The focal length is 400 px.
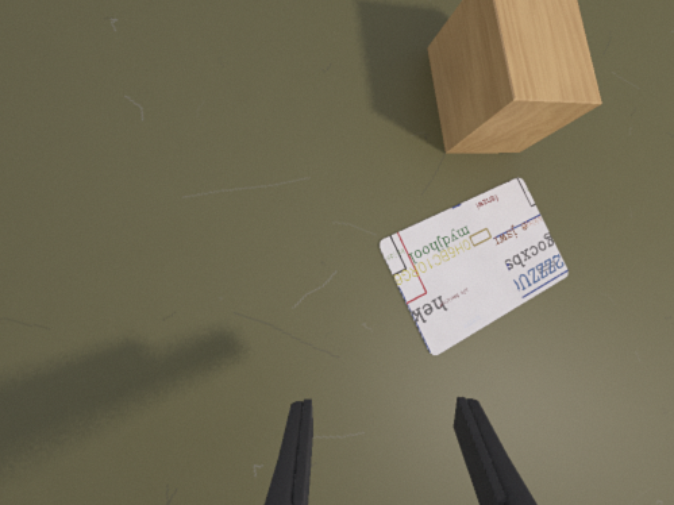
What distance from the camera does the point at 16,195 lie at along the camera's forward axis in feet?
0.447

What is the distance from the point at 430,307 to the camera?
0.558 ft

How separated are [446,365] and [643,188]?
15.8cm

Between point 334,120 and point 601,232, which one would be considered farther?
point 601,232

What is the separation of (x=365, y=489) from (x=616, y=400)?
131 millimetres

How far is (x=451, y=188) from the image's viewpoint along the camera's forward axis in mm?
185

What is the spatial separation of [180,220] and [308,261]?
51mm

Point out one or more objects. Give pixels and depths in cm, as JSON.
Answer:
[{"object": "card", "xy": [473, 263], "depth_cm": 18.0}, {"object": "block", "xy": [511, 72], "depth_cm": 14.5}]

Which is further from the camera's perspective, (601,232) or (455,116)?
(601,232)

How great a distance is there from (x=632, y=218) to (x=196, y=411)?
0.768ft

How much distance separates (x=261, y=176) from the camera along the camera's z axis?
0.161 m

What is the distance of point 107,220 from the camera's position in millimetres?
142

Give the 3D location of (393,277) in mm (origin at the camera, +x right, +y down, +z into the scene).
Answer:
(24, 11, 169)

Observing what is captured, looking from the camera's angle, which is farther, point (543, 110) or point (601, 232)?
point (601, 232)

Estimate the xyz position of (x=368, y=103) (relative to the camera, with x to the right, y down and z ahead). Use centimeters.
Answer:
(1.4, -6.8, 18.1)

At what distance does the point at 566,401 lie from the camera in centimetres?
18.1

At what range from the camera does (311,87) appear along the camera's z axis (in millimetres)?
174

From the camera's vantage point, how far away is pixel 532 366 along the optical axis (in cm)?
18.0
